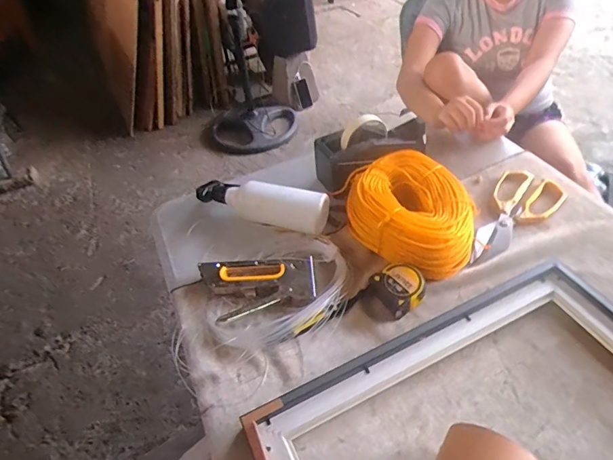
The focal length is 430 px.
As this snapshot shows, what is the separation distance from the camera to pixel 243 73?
251.0 centimetres

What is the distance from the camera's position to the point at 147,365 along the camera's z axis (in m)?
1.42

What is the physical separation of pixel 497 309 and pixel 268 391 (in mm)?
321

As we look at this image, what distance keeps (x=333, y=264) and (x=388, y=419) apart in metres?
0.24

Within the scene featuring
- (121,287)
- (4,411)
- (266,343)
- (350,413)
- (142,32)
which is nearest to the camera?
(350,413)

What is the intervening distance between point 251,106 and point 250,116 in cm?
8.1

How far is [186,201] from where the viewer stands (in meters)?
0.84

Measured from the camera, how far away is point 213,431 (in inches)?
20.32

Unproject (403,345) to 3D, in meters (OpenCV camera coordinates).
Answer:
(0.124, 0.148, 0.545)

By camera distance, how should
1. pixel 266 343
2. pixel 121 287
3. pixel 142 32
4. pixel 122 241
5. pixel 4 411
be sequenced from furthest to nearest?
pixel 142 32, pixel 122 241, pixel 121 287, pixel 4 411, pixel 266 343

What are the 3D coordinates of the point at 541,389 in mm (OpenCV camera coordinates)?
(283, 192, 514)

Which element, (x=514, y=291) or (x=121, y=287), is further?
(x=121, y=287)

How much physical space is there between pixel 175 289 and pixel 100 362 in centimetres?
97.5

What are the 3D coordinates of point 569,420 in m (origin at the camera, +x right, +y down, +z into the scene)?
(0.299, 0.217, 0.485)

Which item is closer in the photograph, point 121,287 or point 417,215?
point 417,215

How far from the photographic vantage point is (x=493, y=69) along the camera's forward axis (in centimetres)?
108.1

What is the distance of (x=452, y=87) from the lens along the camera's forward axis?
3.135ft

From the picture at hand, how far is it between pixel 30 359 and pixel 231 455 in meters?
1.35

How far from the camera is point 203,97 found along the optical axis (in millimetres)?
2674

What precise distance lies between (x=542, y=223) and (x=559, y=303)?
0.516ft

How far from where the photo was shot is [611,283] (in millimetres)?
605

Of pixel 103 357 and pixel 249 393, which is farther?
pixel 103 357

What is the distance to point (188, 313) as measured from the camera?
2.084 feet
